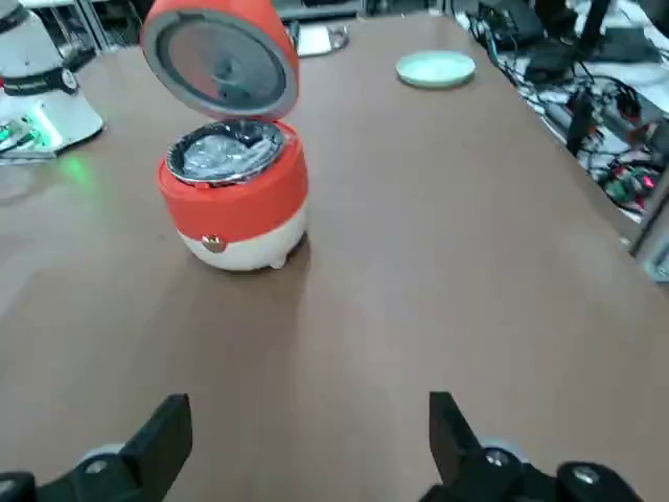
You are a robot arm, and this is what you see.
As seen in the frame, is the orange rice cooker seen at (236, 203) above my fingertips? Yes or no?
yes
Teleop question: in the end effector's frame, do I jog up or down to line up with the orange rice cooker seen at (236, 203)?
up
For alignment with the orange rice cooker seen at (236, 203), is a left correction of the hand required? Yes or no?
yes
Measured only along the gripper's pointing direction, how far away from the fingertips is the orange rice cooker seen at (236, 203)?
29.2 cm
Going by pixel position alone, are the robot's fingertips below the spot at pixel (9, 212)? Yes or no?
yes
